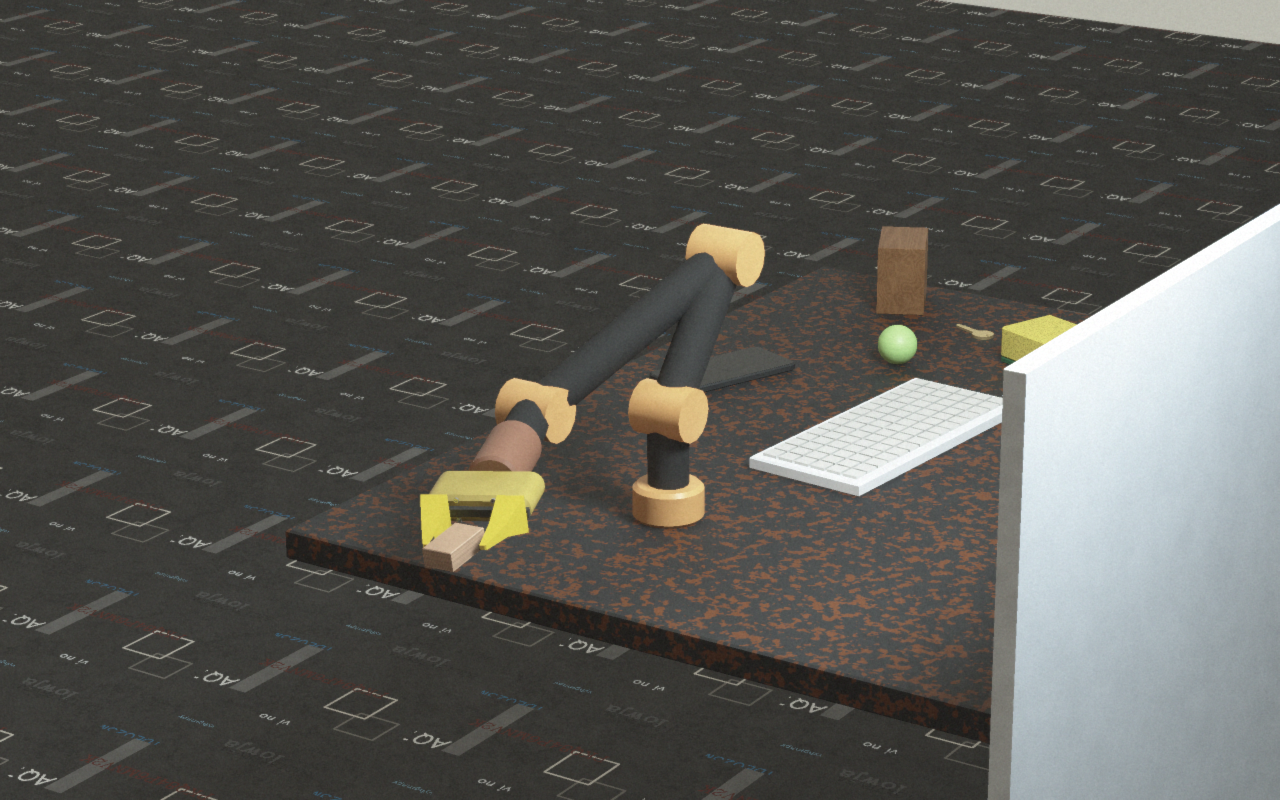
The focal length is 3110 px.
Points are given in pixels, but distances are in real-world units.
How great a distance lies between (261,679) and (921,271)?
120.1 centimetres

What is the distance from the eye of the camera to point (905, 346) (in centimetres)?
336.0

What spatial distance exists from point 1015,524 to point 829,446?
63.5 centimetres

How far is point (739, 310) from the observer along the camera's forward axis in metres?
3.567

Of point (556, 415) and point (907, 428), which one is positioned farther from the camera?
point (907, 428)

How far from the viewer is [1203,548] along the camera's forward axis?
9.251ft

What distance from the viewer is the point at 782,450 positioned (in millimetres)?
3086

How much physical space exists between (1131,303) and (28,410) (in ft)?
9.900

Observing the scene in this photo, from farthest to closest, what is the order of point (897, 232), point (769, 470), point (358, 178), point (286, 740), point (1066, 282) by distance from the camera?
1. point (358, 178)
2. point (1066, 282)
3. point (286, 740)
4. point (897, 232)
5. point (769, 470)

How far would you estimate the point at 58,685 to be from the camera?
4202mm

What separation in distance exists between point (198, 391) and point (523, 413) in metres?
2.562

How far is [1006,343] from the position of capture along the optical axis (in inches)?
132.95

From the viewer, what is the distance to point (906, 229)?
359.6cm

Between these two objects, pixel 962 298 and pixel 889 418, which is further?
pixel 962 298

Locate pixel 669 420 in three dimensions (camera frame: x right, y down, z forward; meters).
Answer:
(0.027, 0.019, 2.896)

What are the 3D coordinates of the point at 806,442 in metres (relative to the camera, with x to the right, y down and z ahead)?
(0.166, 0.042, 3.108)

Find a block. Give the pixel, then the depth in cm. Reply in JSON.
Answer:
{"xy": [902, 270], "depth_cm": 353.2}

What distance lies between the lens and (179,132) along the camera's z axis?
22.977 feet
